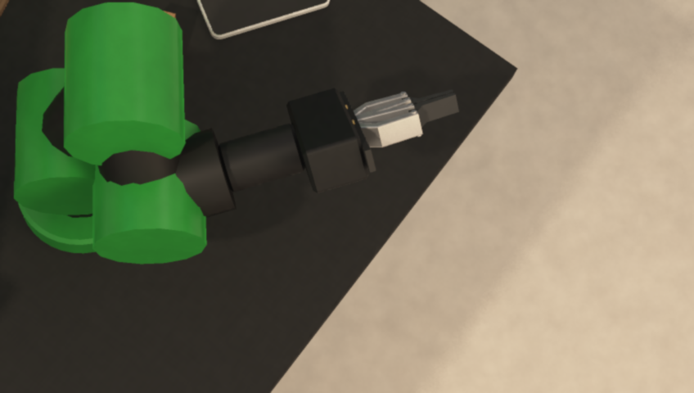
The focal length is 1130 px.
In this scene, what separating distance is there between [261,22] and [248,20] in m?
0.015

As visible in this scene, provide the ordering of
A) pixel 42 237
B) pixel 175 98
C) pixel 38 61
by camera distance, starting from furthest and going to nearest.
pixel 38 61
pixel 42 237
pixel 175 98

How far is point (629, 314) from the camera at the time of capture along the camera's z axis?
2195mm

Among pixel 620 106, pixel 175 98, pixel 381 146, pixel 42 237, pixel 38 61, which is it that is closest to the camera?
pixel 175 98

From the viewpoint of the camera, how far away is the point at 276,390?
6.762 ft

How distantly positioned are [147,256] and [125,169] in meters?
0.101

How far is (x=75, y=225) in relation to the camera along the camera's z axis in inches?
44.54

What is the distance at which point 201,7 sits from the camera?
4.158ft

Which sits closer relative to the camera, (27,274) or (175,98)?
(175,98)

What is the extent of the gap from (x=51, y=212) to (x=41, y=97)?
0.380 ft

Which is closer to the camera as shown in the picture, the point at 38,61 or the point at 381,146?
the point at 381,146

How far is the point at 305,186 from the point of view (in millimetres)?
1213

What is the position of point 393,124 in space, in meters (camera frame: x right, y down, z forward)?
(0.041, -0.064, 1.001)

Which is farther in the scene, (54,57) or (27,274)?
(54,57)

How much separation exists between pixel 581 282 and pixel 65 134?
1.477m

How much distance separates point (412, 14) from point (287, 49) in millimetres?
154

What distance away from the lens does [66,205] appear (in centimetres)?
105.7

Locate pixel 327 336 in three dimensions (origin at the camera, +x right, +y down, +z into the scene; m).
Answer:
(-0.036, 0.262, 2.109)

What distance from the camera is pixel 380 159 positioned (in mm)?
1235

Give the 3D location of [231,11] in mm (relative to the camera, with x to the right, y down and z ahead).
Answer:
(-130, -208, 1269)

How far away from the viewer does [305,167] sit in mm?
1013

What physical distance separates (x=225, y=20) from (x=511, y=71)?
0.329 metres

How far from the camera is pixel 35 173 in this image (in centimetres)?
99.6
